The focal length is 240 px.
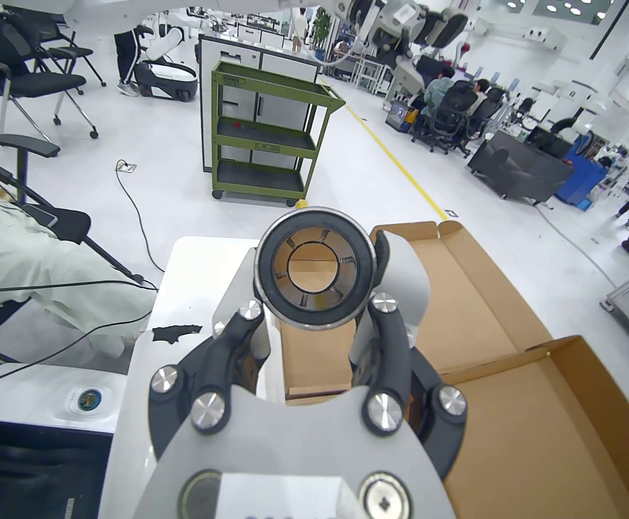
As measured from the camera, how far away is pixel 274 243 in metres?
0.102

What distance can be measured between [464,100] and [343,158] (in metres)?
1.927

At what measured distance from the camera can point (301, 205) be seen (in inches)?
67.52

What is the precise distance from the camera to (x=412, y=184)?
239.9cm

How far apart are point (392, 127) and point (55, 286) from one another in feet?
14.094

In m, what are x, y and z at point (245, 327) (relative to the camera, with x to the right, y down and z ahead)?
(-0.022, 0.027, 0.083)

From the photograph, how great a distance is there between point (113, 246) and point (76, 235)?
0.521 m

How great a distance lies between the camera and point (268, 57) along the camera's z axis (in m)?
1.330

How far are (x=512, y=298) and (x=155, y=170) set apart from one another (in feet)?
6.777

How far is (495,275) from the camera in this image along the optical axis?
469 mm

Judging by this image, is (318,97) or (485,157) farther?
(485,157)

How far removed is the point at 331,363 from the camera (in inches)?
16.79

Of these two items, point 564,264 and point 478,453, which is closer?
point 478,453

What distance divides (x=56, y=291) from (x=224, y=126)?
124.6 cm

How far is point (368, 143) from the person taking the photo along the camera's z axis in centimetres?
293.4

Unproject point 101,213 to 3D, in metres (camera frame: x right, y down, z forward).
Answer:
(-1.187, -0.212, 1.296)

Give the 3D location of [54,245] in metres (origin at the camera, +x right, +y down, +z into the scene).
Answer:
(-0.577, -0.011, 0.498)

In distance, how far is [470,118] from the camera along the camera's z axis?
3022 millimetres

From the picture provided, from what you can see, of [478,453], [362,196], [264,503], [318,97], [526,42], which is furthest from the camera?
[526,42]

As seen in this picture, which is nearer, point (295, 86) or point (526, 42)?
point (295, 86)

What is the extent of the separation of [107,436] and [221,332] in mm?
673

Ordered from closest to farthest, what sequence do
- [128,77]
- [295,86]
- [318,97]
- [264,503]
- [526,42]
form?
[264,503] → [318,97] → [295,86] → [128,77] → [526,42]

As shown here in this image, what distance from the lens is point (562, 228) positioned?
257.3cm
